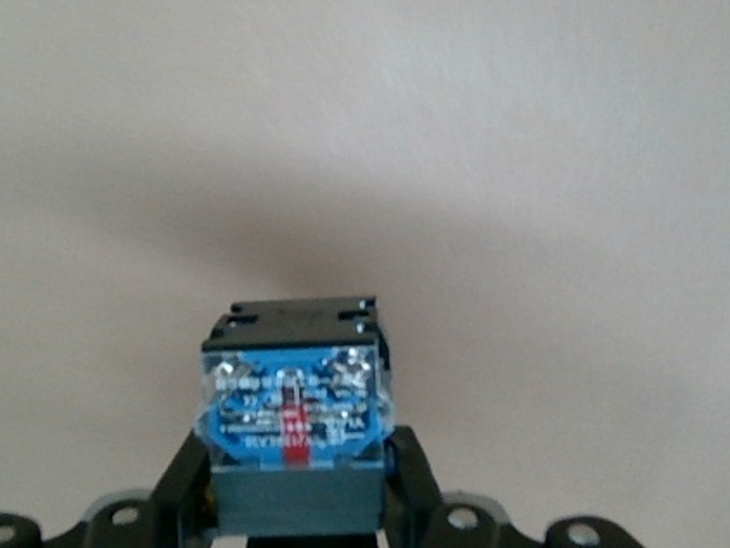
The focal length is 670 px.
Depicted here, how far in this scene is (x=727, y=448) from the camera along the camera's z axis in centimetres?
29.2

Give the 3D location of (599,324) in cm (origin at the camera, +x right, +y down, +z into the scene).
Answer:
(9.7, 2.0, 28.2)

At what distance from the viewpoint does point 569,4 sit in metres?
0.26

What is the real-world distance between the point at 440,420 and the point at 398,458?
0.15 m

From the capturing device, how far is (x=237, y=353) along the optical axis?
0.414ft

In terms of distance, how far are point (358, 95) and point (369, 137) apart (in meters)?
0.02

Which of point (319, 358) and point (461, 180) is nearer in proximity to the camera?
point (319, 358)

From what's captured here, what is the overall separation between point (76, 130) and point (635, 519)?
0.29 meters

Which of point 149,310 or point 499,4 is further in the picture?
point 149,310

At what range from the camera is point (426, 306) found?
0.923ft

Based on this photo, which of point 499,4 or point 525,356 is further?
point 525,356

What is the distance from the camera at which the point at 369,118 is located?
10.48 inches

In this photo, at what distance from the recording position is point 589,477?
29.6cm

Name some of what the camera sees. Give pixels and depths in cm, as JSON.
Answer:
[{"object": "dark blocky green-capped button", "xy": [291, 433], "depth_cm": 12.6}]

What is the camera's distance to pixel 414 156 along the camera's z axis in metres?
0.27

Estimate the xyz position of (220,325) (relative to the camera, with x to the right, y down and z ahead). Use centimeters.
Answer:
(-3.1, 1.1, 14.2)

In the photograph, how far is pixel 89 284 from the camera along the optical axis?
0.28 metres

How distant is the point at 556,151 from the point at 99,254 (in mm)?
193
